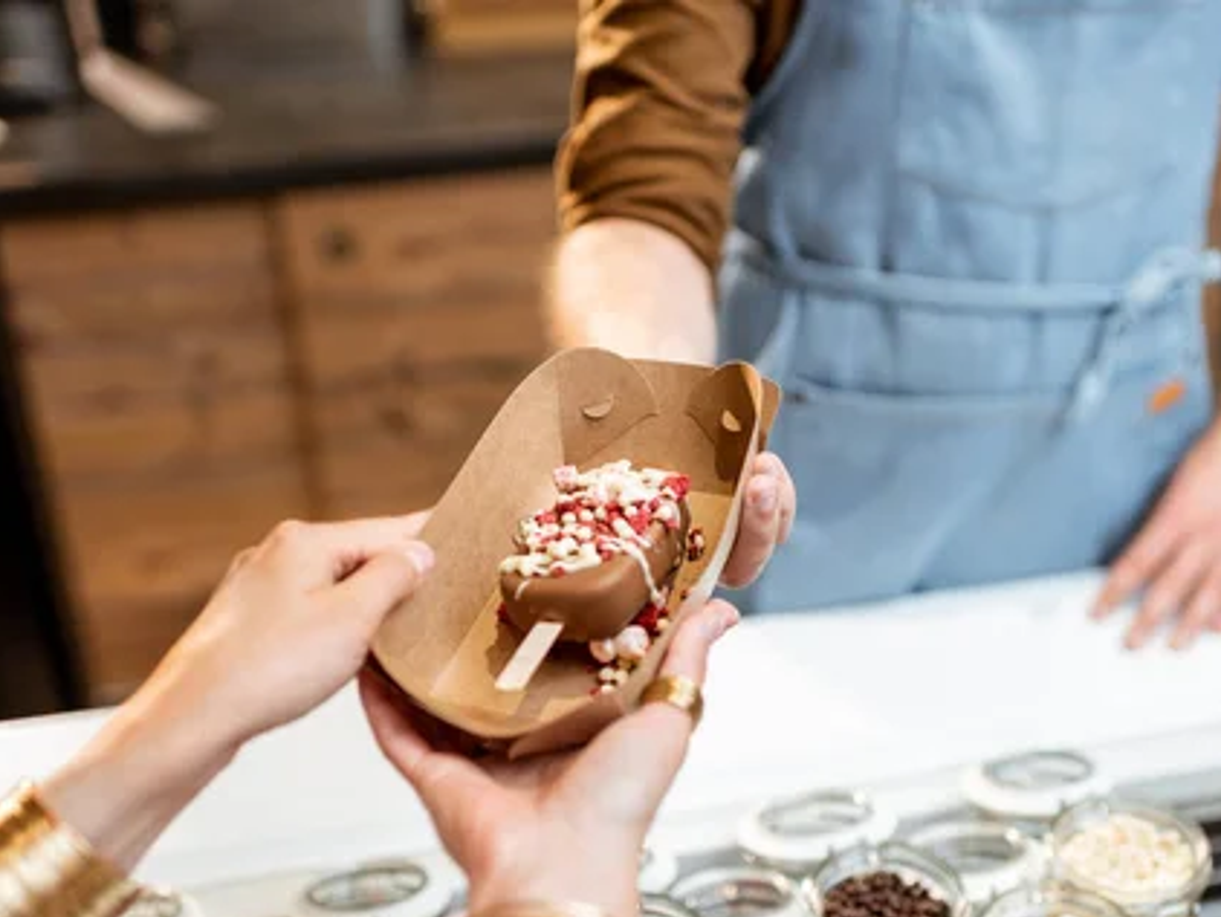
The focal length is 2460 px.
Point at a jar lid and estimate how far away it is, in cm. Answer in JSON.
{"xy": [380, 895], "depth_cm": 103.2}
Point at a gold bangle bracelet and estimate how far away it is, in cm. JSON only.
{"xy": [18, 895], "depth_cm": 84.5}
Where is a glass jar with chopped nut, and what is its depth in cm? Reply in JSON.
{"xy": [1144, 883], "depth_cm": 102.7}
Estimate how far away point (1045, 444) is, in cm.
133.7
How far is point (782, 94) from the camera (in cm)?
124.8
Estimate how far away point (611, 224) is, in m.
1.178
